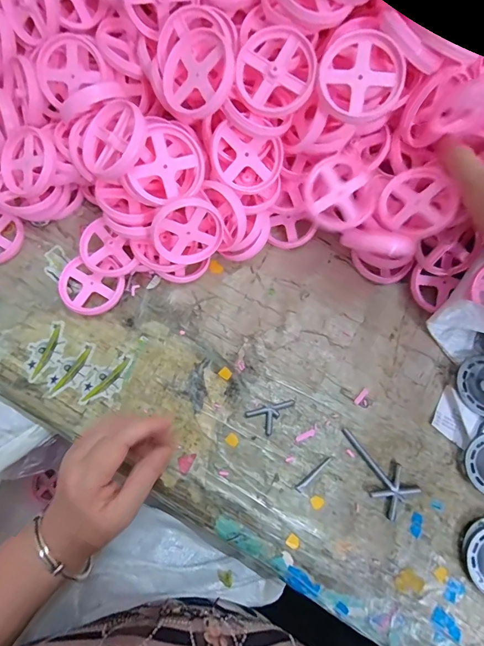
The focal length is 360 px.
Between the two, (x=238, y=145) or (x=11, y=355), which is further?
(x=11, y=355)

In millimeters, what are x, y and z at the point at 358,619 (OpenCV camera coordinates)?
(99, 252, 305)

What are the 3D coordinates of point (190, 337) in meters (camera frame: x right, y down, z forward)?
(-0.052, 0.015, 0.363)

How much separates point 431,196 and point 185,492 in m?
0.347

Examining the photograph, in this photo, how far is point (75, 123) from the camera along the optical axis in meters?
0.325

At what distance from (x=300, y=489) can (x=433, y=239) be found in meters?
0.270

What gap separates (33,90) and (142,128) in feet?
0.504

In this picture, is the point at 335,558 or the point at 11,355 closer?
the point at 335,558

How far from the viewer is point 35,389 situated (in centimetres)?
34.5

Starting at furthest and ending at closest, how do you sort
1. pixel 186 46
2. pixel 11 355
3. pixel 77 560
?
pixel 11 355 → pixel 186 46 → pixel 77 560

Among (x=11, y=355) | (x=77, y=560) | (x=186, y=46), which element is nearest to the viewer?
(x=77, y=560)

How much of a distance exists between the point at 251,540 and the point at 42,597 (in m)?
0.165

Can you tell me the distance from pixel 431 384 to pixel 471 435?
0.183 ft

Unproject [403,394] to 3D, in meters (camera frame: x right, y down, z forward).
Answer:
(0.159, 0.070, 0.355)

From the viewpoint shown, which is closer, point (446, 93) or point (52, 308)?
point (446, 93)

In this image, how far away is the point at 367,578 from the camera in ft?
1.019

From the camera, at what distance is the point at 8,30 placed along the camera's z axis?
1.178 feet

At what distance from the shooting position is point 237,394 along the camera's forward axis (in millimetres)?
349

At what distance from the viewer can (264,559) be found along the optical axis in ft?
1.030

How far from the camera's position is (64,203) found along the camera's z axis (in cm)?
38.1

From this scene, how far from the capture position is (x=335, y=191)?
0.322 m

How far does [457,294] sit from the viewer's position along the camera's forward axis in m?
0.344

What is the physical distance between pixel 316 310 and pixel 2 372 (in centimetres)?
31.7
